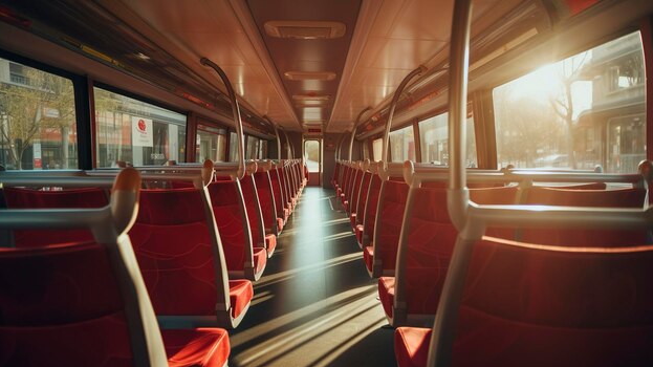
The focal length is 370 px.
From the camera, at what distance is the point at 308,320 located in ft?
8.76

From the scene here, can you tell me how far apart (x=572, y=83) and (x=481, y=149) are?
1.47 metres

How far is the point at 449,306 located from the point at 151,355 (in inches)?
25.1

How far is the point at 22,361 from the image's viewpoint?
29.5 inches

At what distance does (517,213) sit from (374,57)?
3.88m

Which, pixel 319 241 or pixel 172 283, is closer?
pixel 172 283

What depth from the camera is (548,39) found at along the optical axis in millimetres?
2689

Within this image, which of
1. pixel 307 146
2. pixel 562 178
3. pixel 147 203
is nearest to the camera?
pixel 147 203

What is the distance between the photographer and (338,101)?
25.0 ft

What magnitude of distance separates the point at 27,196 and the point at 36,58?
1671mm

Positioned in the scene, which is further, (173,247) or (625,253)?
(173,247)

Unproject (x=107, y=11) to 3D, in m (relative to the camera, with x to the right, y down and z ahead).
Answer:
(-1.74, -1.37, 2.93)

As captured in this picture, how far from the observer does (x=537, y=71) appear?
11.1 feet

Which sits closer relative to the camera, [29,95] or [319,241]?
[29,95]

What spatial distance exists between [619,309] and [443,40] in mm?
3460

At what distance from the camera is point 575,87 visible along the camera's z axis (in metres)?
2.79

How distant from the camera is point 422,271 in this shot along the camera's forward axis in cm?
179

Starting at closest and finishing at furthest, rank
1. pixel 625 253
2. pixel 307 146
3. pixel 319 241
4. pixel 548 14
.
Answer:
pixel 625 253 < pixel 548 14 < pixel 319 241 < pixel 307 146

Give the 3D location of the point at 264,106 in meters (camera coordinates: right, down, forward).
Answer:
(-1.41, -1.76, 8.41)

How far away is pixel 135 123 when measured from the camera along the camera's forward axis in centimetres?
420

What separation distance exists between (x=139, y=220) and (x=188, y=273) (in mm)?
309

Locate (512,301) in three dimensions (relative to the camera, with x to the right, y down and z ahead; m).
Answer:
(0.37, 0.24, 0.74)

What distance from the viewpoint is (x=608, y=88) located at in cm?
249
